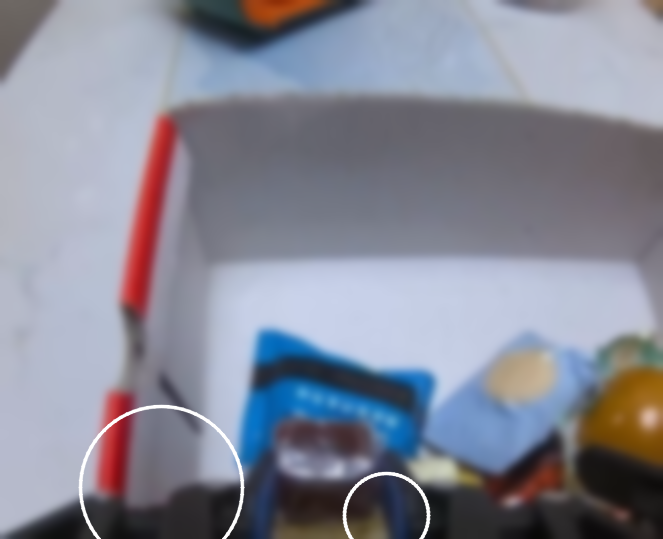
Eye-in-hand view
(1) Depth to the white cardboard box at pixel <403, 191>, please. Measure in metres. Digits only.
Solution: 0.246
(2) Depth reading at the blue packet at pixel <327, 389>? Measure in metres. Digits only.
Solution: 0.207
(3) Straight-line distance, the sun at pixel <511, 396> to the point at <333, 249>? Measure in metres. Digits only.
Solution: 0.123
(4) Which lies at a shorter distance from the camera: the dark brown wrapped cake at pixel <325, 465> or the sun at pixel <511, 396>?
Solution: dark brown wrapped cake
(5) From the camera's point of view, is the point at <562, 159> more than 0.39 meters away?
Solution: no
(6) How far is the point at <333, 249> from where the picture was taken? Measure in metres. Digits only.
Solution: 0.278
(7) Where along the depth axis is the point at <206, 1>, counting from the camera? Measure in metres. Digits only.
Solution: 0.382
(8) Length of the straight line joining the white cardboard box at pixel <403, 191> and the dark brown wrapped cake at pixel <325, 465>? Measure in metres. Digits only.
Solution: 0.150
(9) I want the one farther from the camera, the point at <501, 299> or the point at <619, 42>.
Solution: point at <619, 42>
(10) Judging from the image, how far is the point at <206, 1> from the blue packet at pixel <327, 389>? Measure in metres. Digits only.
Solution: 0.345
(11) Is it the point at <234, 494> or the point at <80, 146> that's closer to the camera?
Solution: point at <234, 494>
